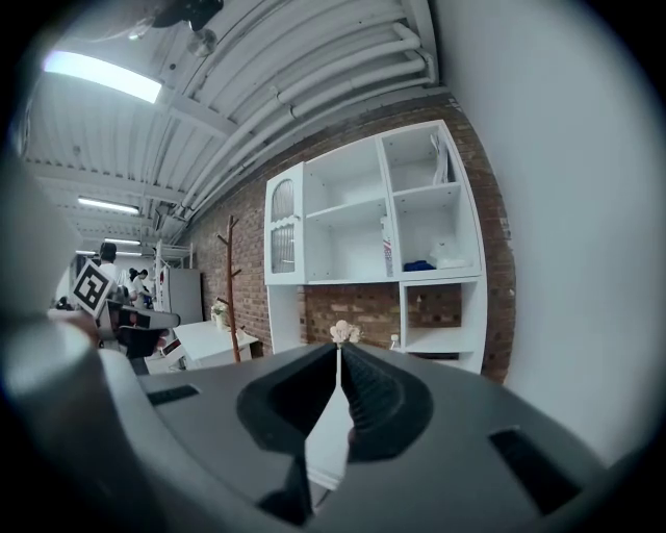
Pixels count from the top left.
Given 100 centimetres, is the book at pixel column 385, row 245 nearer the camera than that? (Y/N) Y
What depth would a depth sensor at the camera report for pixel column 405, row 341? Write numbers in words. Fifty-one centimetres
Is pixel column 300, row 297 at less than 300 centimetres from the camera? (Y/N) Y
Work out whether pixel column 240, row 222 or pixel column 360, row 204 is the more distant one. Pixel column 240, row 222
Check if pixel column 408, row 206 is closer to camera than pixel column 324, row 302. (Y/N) Y
